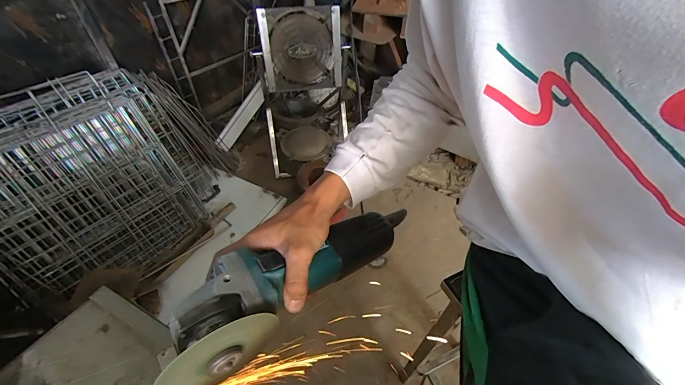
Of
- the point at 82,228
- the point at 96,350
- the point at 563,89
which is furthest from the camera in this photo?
the point at 82,228

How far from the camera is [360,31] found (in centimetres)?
121.6

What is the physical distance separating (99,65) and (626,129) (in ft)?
4.534

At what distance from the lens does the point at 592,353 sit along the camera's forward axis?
224mm

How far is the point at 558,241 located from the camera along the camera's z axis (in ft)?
0.757

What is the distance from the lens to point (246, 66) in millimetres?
1563

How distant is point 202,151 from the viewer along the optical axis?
1.326 meters

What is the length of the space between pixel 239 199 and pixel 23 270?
0.654m

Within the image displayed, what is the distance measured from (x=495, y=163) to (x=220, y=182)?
4.253ft

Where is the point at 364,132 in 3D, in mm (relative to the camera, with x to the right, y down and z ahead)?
(25, -72, 368)

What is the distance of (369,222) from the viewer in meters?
0.401

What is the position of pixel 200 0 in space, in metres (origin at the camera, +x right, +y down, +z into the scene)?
(-0.582, -0.787, 1.254)

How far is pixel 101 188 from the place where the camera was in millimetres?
944

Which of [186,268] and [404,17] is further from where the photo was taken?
[404,17]

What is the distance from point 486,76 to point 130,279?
3.315 feet

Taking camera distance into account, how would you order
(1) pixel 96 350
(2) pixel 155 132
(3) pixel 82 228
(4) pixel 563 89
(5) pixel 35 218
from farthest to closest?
(2) pixel 155 132, (3) pixel 82 228, (5) pixel 35 218, (1) pixel 96 350, (4) pixel 563 89

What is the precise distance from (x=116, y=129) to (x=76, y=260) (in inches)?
16.26

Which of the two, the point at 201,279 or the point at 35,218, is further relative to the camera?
the point at 201,279

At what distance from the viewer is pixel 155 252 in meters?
1.066

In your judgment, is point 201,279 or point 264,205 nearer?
point 201,279

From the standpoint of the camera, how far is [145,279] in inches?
37.25

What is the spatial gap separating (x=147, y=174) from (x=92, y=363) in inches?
32.22

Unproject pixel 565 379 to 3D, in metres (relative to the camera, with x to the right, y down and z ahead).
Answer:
(0.161, 0.135, 0.226)
